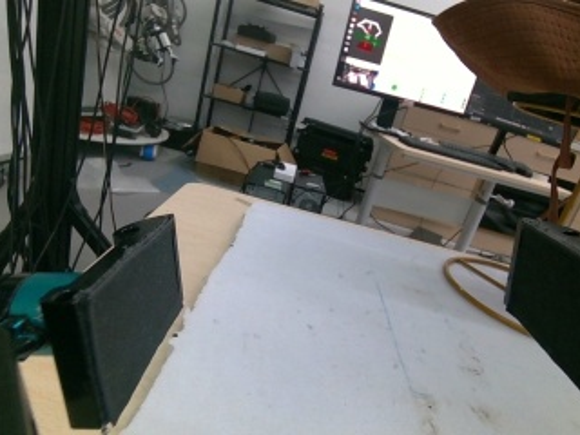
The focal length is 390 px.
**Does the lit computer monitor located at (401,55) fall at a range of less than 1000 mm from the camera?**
No.

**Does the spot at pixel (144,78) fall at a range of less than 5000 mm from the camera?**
Yes.

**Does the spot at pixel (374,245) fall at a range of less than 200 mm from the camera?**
No.

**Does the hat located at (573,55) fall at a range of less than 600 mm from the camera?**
Yes.

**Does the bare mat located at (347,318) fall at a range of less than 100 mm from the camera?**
No.

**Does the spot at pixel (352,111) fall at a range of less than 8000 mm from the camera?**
Yes.

